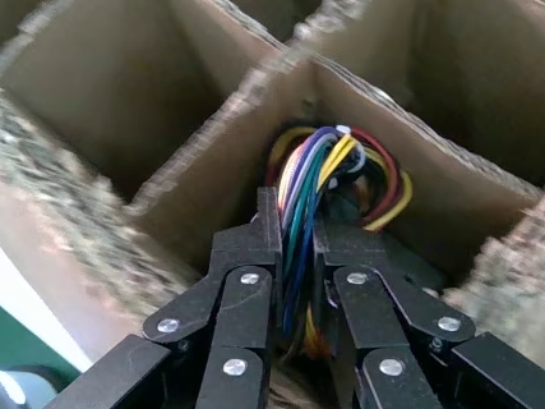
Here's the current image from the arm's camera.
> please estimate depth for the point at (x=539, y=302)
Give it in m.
About 0.14 m.
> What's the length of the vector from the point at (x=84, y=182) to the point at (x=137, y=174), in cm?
About 12 cm.
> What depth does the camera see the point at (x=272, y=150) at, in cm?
About 21 cm.
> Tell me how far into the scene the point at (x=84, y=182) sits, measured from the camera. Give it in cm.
About 18 cm.
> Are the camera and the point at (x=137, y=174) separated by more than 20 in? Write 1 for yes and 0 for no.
0
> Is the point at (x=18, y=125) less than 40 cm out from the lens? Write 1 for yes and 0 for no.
1
